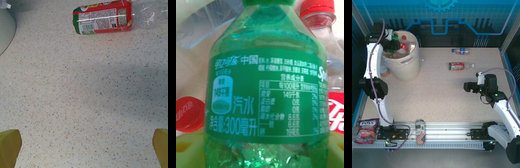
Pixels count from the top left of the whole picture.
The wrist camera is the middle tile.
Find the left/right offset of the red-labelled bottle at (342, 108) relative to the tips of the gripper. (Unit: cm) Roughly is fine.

5 to the right

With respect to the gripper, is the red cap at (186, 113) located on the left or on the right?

left

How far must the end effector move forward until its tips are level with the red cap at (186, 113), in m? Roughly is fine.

0.02

